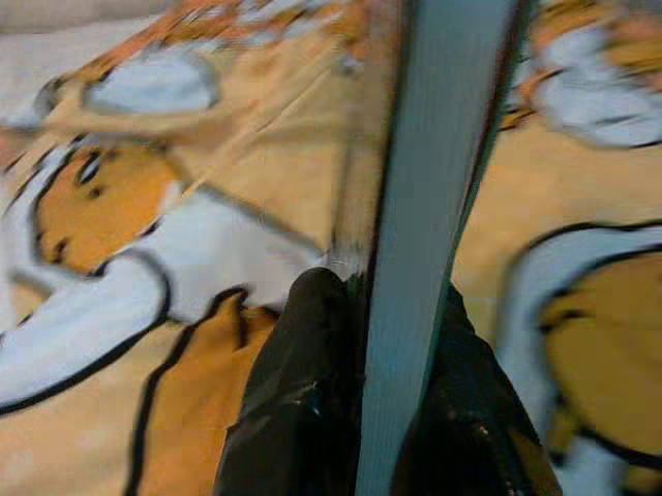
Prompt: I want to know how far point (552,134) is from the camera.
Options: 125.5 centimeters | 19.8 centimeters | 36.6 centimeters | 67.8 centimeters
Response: 36.6 centimeters

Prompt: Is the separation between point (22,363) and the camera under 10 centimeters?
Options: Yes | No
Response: No

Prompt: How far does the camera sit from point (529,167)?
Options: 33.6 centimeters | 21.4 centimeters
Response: 33.6 centimeters

